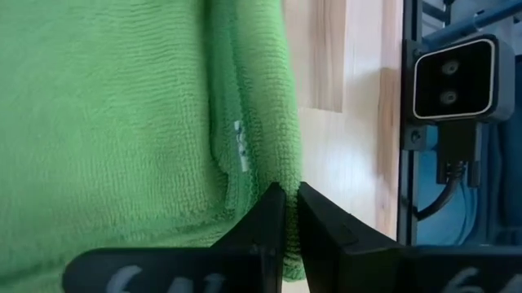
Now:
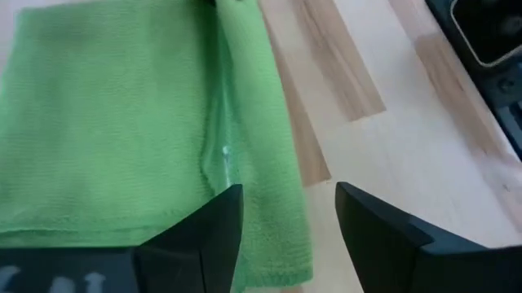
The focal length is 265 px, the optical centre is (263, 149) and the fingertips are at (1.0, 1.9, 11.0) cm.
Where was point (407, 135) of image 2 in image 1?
[345, 141]
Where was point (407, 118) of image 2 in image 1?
[351, 128]
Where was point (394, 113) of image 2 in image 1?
[345, 118]
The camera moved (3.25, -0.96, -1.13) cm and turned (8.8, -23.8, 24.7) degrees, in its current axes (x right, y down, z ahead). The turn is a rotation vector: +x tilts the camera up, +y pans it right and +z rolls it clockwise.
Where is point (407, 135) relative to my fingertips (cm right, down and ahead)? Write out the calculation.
In image 1: (345, 141)
Lens distortion: small
Without the rotation = (345, 141) rotated by (-8.8, 23.8, -24.7) degrees = (483, 114)
Disparity in x = 483 - 407 = 76 px
Pixels from centre = 483 - 263 = 220 px
Depth = (focal length * move right - pixels from centre * move ahead) / disparity = (265 * 3.25 - 220 * (-1.13)) / 76 = (861.25 - (-248.6)) / 76 = 1109.85 / 76 = 14.6 cm
Right of the camera = (x - centre x) * depth / focal length = (407 - 263) * 14.6 / 265 = 7.9 cm
Down from the camera = (y - centre y) * depth / focal length = (135 - 149) * 14.6 / 265 = -0.8 cm
From the fingertips = (right, down, depth) - fingertips = (7.9, -0.8, 14.6) - (1.0, 1.9, 11.0) = (6.9, -2.7, 3.6) cm
If I closed now, would that point be between the fingertips? no
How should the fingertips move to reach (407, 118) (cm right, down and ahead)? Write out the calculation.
In image 1: (351, 128)
Lens distortion: small
Without the rotation = (351, 128) rotated by (-8.8, 23.8, -24.7) degrees = (482, 97)
Disparity in x = 482 - 407 = 75 px
Pixels from centre = 482 - 263 = 219 px
Depth = (focal length * move right - pixels from centre * move ahead) / disparity = (265 * 3.25 - 219 * (-1.13)) / 75 = (861.25 - (-247.47)) / 75 = 1108.72 / 75 = 14.8 cm
Right of the camera = (x - centre x) * depth / focal length = (407 - 263) * 14.8 / 265 = 8.0 cm
Down from the camera = (y - centre y) * depth / focal length = (118 - 149) * 14.8 / 265 = -1.7 cm
From the fingertips = (right, down, depth) - fingertips = (8.0, -1.7, 14.8) - (1.0, 1.9, 11.0) = (7.0, -3.6, 3.8) cm
If I closed now, would that point be between the fingertips? no
